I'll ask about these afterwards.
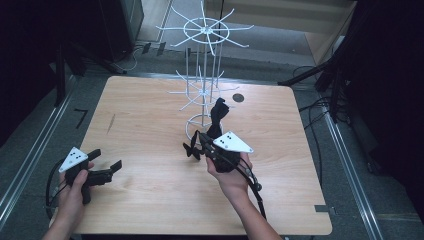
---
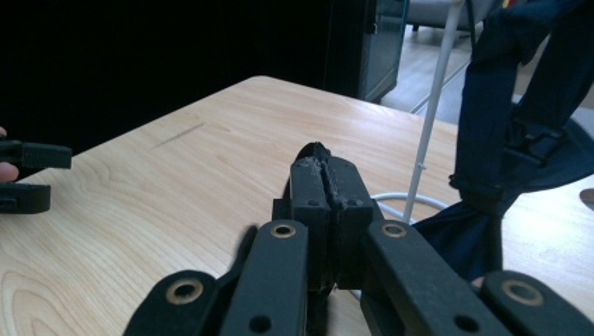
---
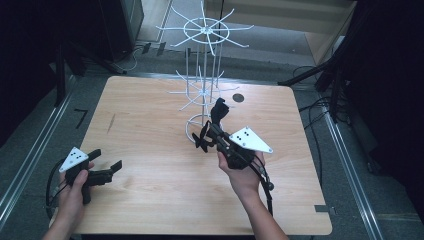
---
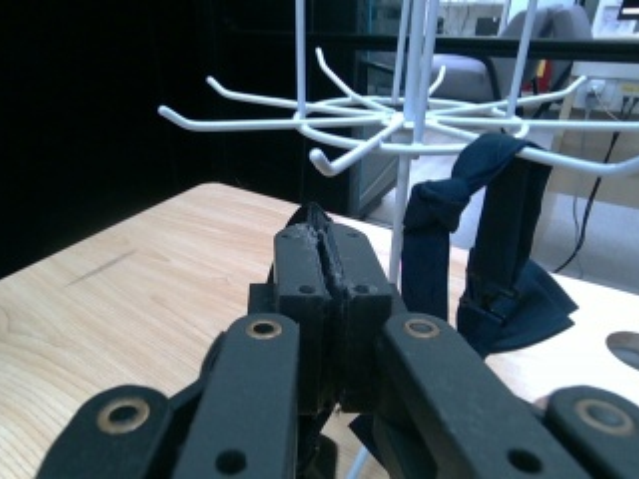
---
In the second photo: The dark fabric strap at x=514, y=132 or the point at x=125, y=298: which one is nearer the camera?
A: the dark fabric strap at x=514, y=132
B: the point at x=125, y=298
A: the dark fabric strap at x=514, y=132
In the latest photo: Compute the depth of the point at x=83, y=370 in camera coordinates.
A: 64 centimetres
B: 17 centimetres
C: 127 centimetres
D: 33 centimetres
D: 33 centimetres
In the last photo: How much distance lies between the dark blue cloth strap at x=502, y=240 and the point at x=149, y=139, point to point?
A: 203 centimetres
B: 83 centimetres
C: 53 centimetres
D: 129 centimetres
D: 129 centimetres
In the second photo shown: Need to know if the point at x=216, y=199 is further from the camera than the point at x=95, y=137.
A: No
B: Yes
A: No
